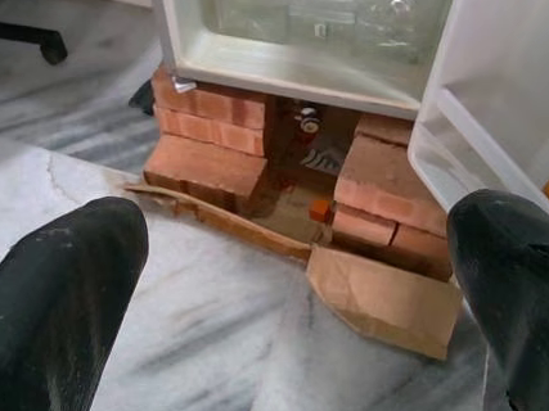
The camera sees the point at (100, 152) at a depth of 41.9in.
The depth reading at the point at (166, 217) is 38.1in.
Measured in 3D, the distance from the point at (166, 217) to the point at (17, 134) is 16.3in.
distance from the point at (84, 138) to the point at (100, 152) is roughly 2.4in
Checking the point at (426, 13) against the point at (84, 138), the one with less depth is the point at (426, 13).
